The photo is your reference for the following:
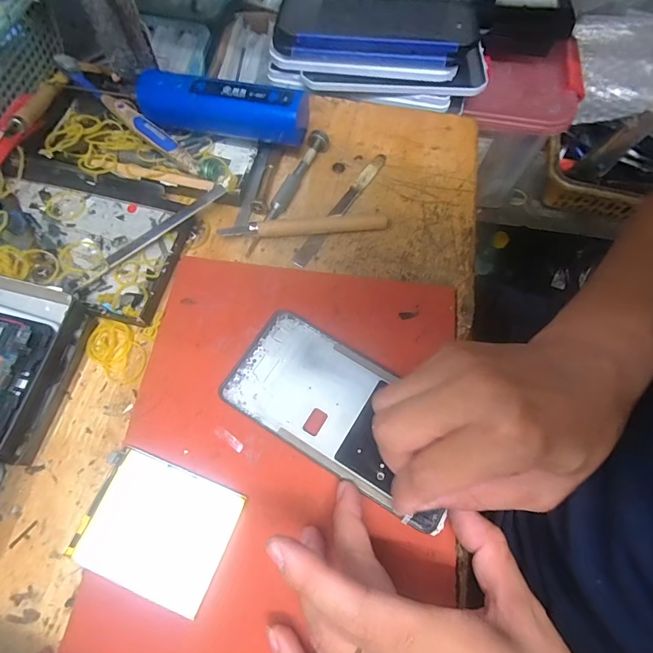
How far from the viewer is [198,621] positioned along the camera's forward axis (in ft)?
0.702

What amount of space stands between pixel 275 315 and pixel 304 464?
0.100 metres

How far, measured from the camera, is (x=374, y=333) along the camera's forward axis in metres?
0.280

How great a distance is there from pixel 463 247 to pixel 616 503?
20.3cm

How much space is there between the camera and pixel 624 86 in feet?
1.559

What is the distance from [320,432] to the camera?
0.251 meters

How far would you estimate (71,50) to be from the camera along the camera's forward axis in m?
0.467

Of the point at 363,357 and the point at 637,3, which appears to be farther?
the point at 637,3

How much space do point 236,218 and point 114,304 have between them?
11.1 centimetres

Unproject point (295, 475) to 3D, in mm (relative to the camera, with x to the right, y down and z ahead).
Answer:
(-19, 91, 245)

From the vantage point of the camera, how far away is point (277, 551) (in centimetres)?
17.2

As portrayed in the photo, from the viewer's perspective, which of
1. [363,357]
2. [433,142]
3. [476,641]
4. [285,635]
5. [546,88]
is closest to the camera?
[476,641]

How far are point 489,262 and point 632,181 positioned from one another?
392 mm

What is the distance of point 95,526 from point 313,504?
4.80 inches

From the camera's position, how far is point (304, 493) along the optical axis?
0.241 meters

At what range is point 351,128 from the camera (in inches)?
14.25

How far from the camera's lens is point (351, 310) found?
0.286 metres

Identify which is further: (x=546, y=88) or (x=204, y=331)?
(x=546, y=88)

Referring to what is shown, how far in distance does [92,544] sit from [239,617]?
9.0 centimetres

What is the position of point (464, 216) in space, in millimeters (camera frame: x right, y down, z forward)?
(112, -90, 328)

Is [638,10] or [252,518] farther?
[638,10]

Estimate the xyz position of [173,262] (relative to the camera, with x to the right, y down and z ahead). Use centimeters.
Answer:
(-11.0, -4.6, 28.8)

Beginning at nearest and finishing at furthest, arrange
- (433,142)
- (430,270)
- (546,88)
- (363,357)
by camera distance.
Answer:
1. (363,357)
2. (430,270)
3. (433,142)
4. (546,88)
